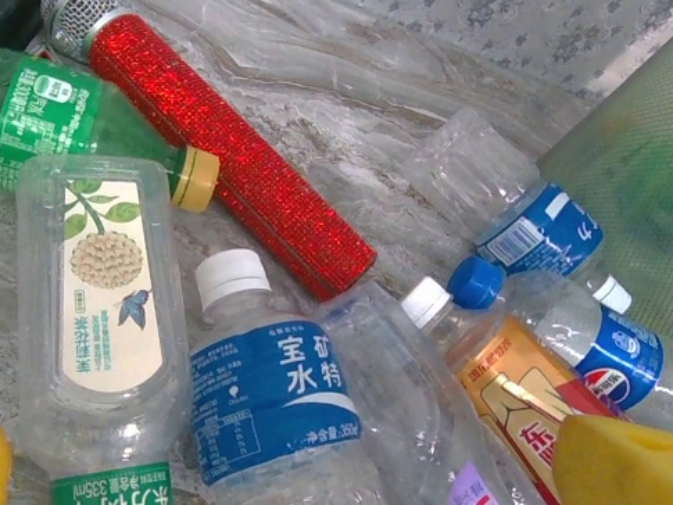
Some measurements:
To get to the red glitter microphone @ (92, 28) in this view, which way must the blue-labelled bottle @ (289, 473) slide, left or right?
left

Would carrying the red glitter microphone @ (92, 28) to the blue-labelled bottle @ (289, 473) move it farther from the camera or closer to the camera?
closer

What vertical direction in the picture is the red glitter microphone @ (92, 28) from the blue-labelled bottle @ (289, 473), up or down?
up

